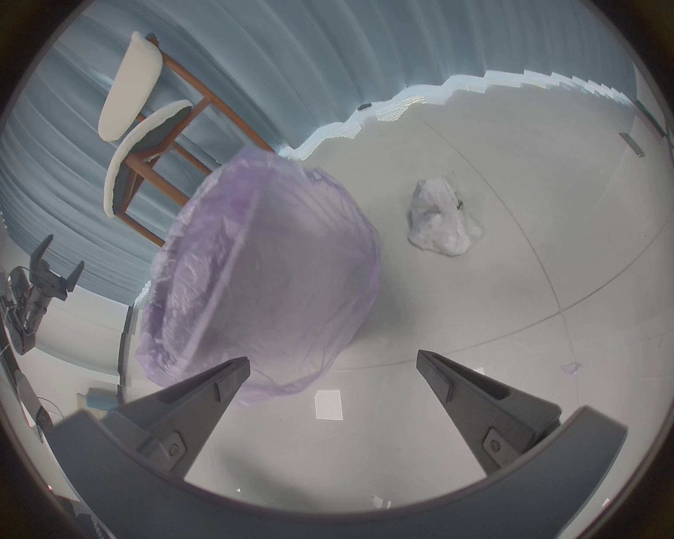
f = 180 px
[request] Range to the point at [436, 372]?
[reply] 7.5 centimetres
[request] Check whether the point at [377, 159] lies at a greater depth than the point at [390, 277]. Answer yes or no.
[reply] Yes
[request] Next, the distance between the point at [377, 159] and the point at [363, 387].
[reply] 49.6 centimetres
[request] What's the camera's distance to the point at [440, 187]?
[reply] 20.6 centimetres
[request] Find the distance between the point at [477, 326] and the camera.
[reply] 20.2 centimetres
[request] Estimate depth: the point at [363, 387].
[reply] 24.3 centimetres
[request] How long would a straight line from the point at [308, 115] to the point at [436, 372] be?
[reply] 82.0 centimetres
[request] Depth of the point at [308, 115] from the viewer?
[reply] 56.2 centimetres
